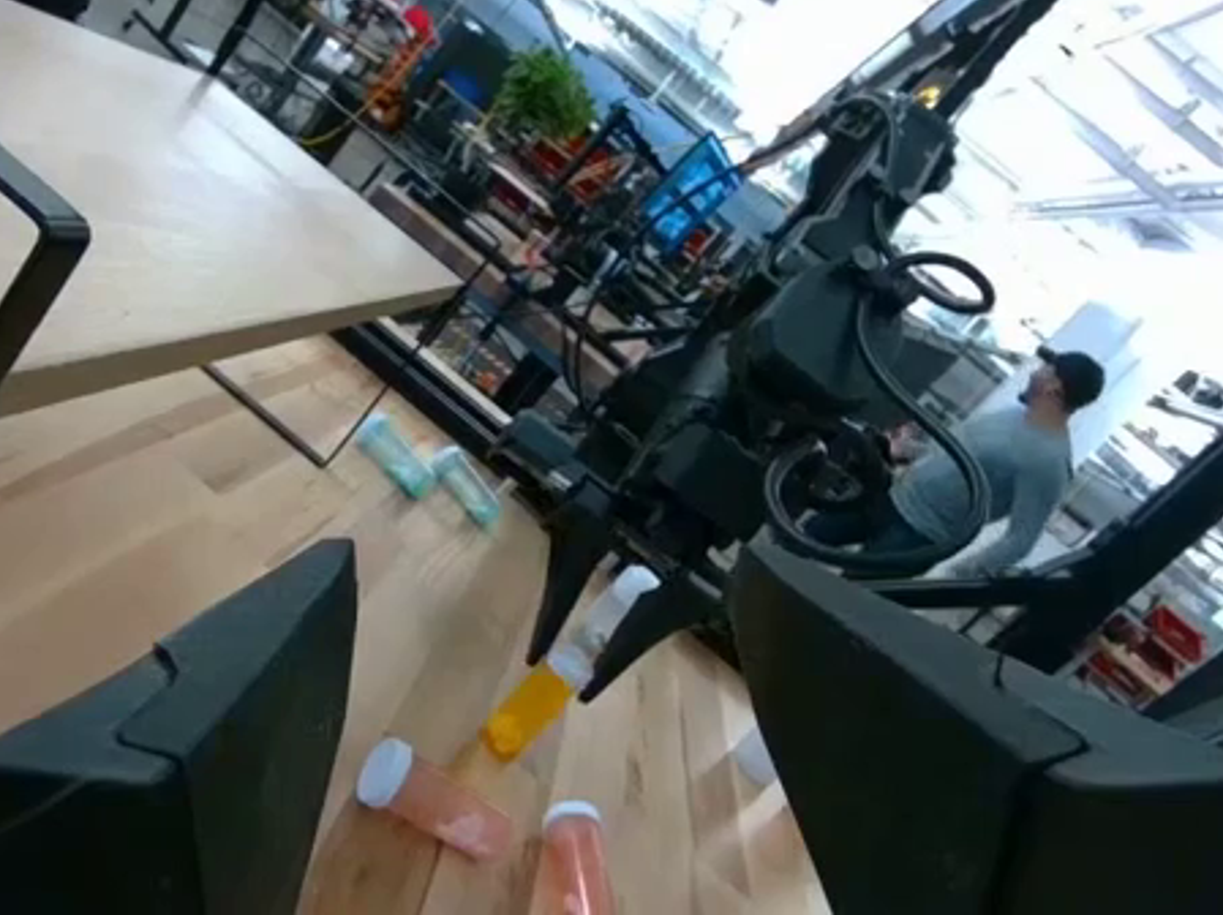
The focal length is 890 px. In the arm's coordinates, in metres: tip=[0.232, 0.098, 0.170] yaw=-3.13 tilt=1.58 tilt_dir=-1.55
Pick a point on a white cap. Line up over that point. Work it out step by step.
White cap: pixel (388, 763)
Spot straight below the gripper: below the picture
Offset right in the picture ≈ 0.071 m
Offset up in the picture ≈ 0.184 m
Picture right, in the arm's axes = (cos(yaw), sin(yaw)) = (cos(-3.13), sin(-3.13)) = (-1.000, -0.012)
Picture up, in the arm's axes = (-sin(yaw), cos(yaw)) = (0.012, -1.000)
Move = offset right * picture right + offset up * picture up = 0.071 * (-1.000, -0.012) + 0.184 * (0.012, -1.000) = (-0.069, -0.185) m
Goal = tip + move = (0.232, 0.098) + (-0.069, -0.185) = (0.163, -0.087) m
Distance to move = sqrt((-0.069)^2 + (-0.185)^2) = 0.197 m
Lined up before moving (within 0.02 m)? 0.197 >= 0.02, so no
